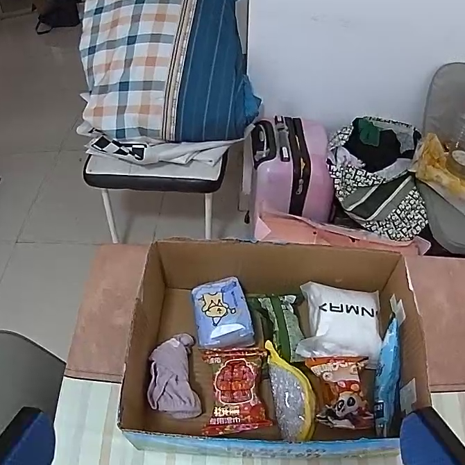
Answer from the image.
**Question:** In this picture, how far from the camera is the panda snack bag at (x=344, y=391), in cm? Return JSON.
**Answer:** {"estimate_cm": 48.8}

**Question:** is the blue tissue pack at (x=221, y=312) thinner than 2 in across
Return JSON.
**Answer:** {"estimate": false}

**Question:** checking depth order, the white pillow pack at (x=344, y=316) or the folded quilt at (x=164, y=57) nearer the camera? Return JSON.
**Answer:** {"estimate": "white pillow pack"}

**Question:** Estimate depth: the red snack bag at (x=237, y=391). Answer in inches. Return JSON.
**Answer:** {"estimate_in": 19.7}

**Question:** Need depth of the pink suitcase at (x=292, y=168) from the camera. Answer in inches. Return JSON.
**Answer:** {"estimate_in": 45.1}

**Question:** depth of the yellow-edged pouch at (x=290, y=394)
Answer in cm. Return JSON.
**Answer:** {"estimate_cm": 49.2}

